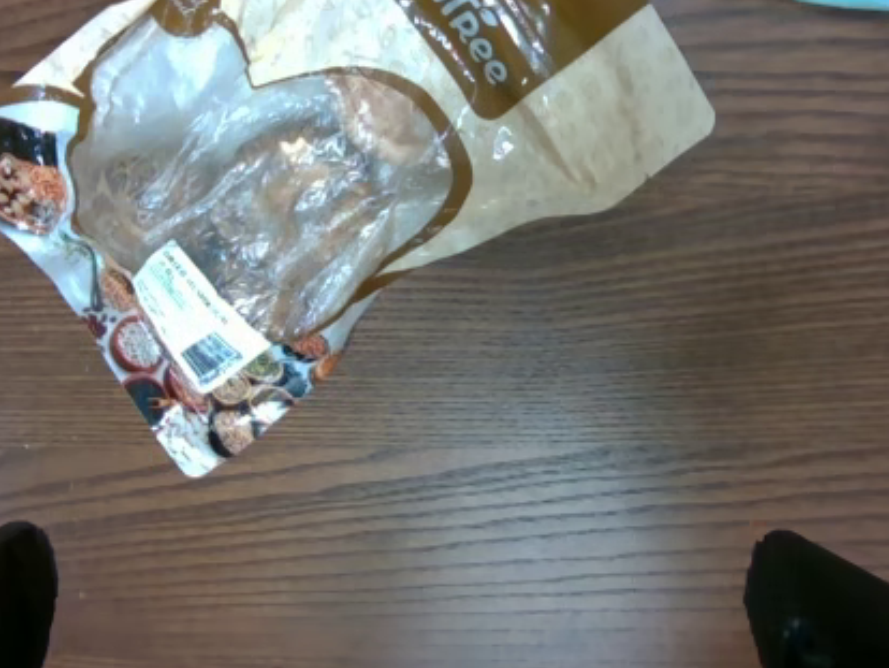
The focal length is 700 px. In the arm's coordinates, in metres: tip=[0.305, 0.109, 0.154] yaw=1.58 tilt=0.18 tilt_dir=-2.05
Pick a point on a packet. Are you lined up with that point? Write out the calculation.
Packet: pixel (383, 89)
Where the gripper would land: (493, 255)
Offset right in the picture: about -0.032 m
Offset up in the picture: about 0.056 m
Picture right, in the arm's axes = (cos(yaw), sin(yaw)) = (cos(1.58), sin(1.58)) = (-0.009, 1.000)
Picture up, in the arm's axes = (-sin(yaw), cos(yaw)) = (-1.000, -0.009)
Move = offset right * picture right + offset up * picture up = -0.032 * (-0.009, 1.000) + 0.056 * (-1.000, -0.009) = (-0.056, -0.033) m
Goal = tip + move = (0.305, 0.109) + (-0.056, -0.033) = (0.249, 0.076) m
Length of the move = sqrt((-0.056)^2 + (-0.033)^2) = 0.065 m
Lined up (within 0.02 m)? 0.065 >= 0.02, so no
